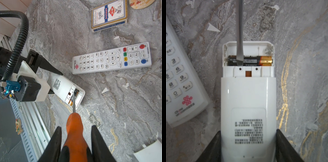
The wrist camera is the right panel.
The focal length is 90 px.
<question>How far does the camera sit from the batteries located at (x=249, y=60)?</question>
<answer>9.2 centimetres</answer>
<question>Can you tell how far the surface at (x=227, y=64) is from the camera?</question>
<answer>9.4 centimetres</answer>
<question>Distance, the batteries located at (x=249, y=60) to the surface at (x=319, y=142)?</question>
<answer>13.2 centimetres</answer>
